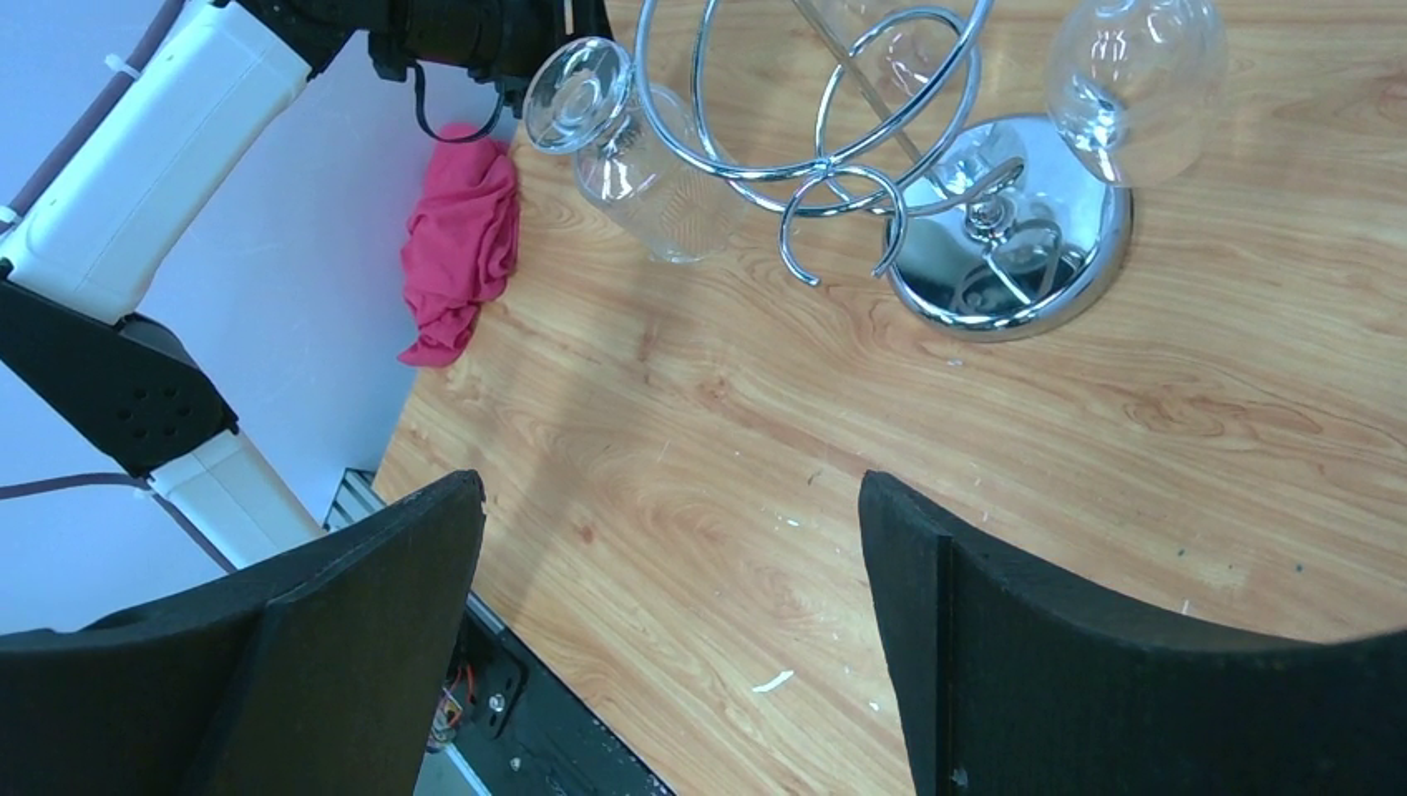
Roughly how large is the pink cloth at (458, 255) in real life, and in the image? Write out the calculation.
Physical span: about 23.7 cm
Opposite edges: (452, 361), (466, 143)
Span in the image = sqrt((466 - 452)^2 + (361 - 143)^2) = 218 px
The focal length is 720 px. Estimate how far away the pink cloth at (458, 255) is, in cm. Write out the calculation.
Depth = focal length * physical span / span in the image = 720 * 23.7 / 218 = 78.3 cm
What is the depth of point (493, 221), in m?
0.749
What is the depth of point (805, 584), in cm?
47.8
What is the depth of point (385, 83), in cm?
74.6
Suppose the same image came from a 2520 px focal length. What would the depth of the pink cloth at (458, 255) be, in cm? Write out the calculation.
Depth = focal length * physical span / span in the image = 2520 * 23.7 / 218 = 274.0 cm
